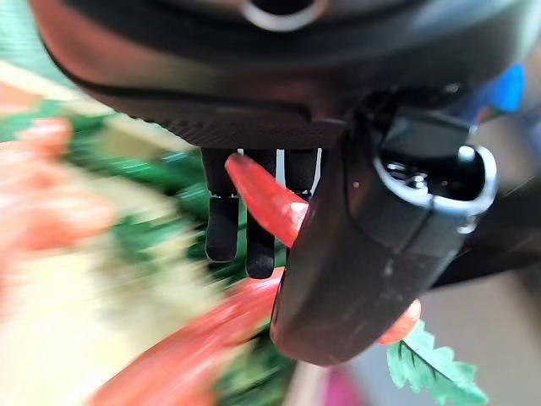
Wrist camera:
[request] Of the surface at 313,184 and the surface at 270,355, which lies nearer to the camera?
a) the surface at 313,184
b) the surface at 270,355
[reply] a)
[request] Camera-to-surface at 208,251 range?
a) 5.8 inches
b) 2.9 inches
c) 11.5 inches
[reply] a)
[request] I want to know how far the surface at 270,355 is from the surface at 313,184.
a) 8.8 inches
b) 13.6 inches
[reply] a)
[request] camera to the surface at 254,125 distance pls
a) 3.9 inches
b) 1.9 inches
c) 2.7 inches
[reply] c)
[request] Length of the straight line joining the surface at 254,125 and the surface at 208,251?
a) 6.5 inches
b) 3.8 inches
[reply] b)
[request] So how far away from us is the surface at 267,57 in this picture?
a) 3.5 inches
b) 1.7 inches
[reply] b)
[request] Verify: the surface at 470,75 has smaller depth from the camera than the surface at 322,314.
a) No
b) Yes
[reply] b)
